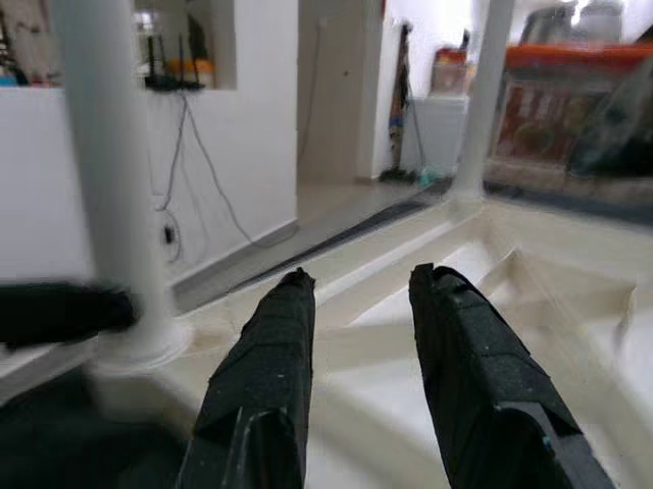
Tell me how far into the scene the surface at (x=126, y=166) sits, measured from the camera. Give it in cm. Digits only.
21.4
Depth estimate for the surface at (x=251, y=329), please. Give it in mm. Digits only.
77
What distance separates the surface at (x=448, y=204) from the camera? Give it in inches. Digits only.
18.9
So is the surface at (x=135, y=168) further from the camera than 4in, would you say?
Yep.
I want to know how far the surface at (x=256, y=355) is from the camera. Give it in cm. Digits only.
6.9
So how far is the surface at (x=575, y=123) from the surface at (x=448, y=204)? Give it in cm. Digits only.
64.2
